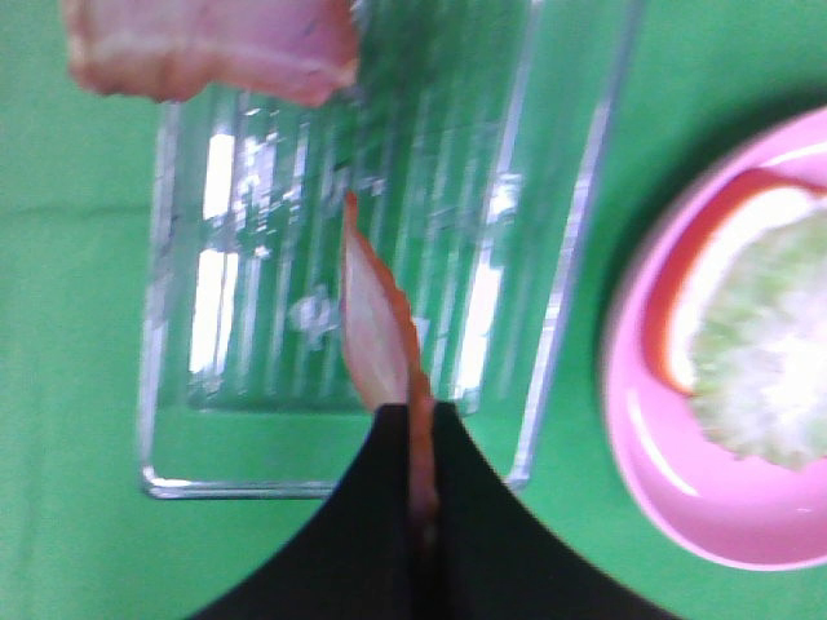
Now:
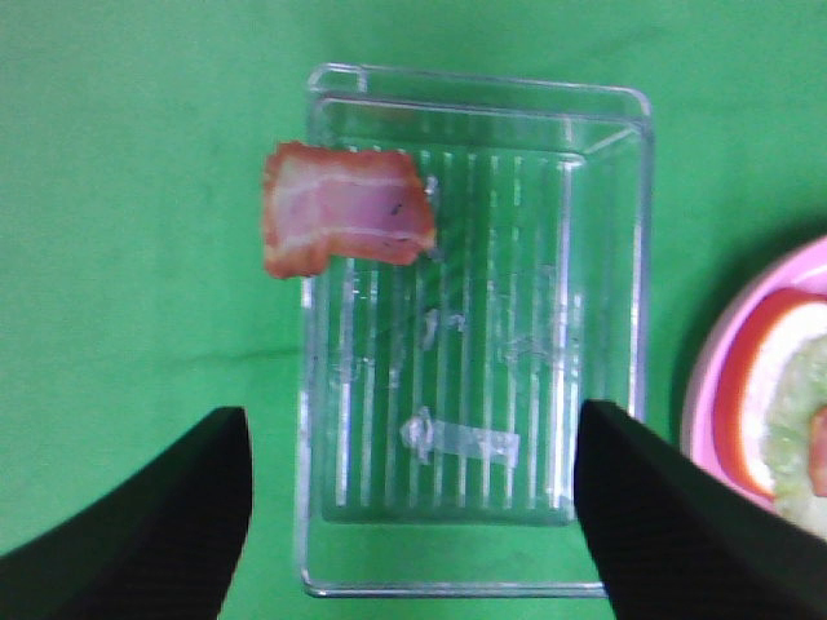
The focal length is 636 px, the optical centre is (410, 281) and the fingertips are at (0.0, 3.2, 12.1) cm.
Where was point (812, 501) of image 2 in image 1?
[729, 401]
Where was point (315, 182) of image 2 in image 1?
out of view
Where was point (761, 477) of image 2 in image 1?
[683, 374]
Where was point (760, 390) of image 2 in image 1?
[702, 282]
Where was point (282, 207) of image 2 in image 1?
out of view
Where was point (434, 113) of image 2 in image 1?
out of view
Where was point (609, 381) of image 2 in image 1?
[537, 265]
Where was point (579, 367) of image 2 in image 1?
[507, 247]
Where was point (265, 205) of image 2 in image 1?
out of view
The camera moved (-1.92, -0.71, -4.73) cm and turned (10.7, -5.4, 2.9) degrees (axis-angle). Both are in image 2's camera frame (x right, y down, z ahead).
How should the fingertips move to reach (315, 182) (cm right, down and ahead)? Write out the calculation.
Match in image 1: out of view, so can't triangulate
Depth by eye ~ 22.7 cm
Right of the camera = (x - centre x) * depth / focal length = (315 - 410) * 22.7 / 636 = -3.4 cm
Down from the camera = (y - centre y) * depth / focal length = (182 - 281) * 22.7 / 636 = -3.5 cm
Offset = (right, down, depth) - fingertips = (-3.4, -3.5, 22.7) - (0.0, 3.2, 12.1) = (-3.4, -6.7, 10.6) cm
Between the fingers? no
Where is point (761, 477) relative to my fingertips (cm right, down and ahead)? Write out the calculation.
Match in image 1: (683, 374)
Lens distortion: small, but there's too little parallax to triangulate reliably
Depth by eye ~ 28.8 cm
Right of the camera ~ 15.7 cm
Down from the camera ~ 8.8 cm
Offset = (right, down, depth) - fingertips = (15.7, 8.8, 28.8) - (0.0, 3.2, 12.1) = (15.7, 5.6, 16.7) cm
Between the fingers? no
